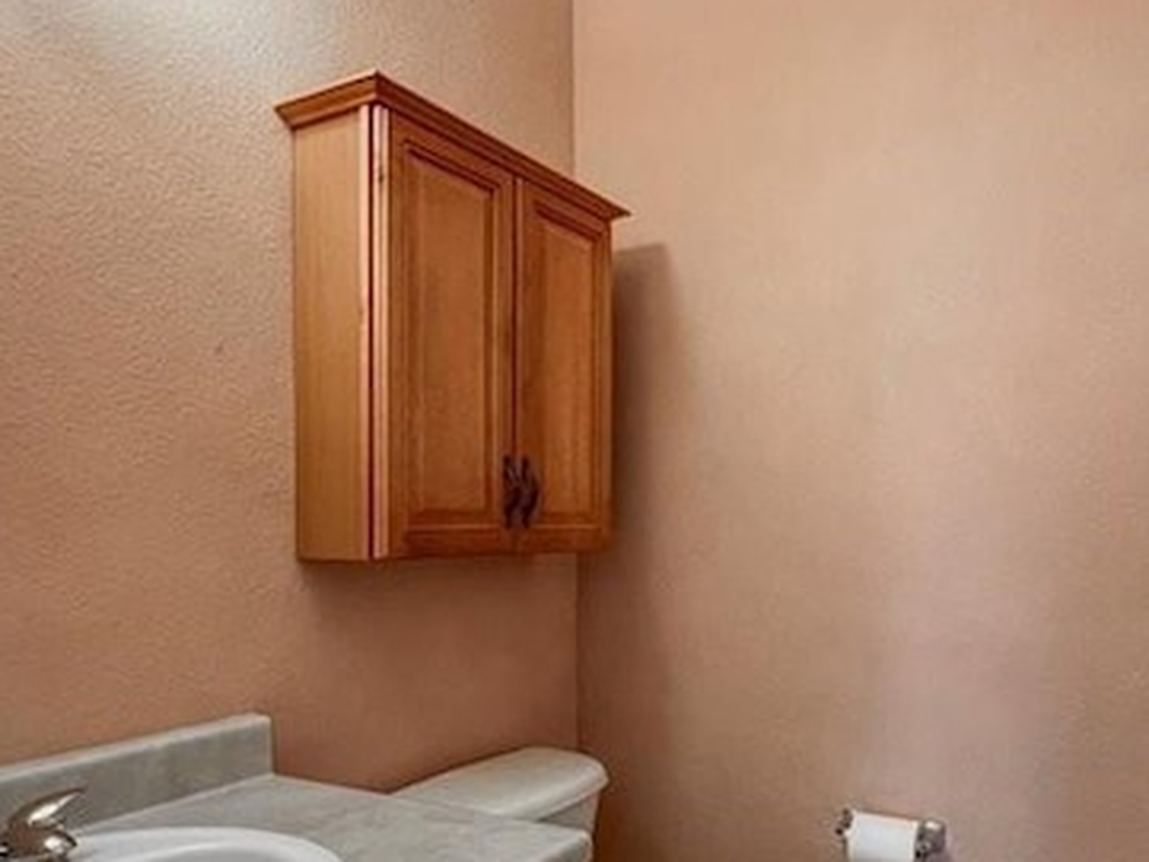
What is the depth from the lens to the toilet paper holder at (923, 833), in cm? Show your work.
Edges: (835, 828), (945, 841)
True span across the line of sight ≈ 21.4 cm
Span in pixels = √((945 − 835)² + (841 − 828)²) = 111 px
Focal length ≈ 870 px
Depth = focal length × true span / span in pixels = 870 × 21.4 / 111 = 167.7 cm
